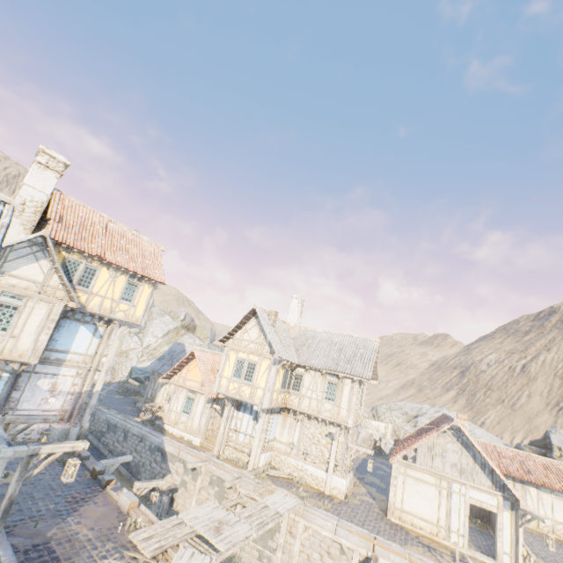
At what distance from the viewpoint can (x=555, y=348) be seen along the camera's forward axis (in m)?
61.2

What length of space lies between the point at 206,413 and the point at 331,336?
1093cm

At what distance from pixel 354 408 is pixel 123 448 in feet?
54.4

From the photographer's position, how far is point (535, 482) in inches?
771

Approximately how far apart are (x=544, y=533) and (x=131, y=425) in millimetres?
23948

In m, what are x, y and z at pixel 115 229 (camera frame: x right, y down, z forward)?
(-10.80, -3.41, 18.33)

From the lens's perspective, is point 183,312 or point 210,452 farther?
point 183,312

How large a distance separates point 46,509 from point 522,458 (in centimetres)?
3054

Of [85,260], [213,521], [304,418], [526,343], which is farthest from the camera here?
[526,343]

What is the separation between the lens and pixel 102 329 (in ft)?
55.3

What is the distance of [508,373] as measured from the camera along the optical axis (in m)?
61.7

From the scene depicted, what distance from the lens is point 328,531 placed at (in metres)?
13.6

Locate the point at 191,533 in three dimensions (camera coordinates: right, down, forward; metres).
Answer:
(-3.21, 8.97, 10.02)

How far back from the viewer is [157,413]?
22.5 m

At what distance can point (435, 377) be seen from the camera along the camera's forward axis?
257ft

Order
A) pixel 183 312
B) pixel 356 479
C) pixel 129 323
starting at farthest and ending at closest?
1. pixel 183 312
2. pixel 356 479
3. pixel 129 323

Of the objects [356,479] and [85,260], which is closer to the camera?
[85,260]

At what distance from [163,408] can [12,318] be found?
1564 cm

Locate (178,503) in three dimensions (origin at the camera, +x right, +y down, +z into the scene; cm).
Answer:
(-629, 1351, 1712)

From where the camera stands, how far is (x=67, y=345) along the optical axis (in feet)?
50.7

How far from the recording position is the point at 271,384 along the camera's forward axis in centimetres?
1747

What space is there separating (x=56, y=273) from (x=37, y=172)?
584 cm

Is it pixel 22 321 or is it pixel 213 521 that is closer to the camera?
pixel 213 521
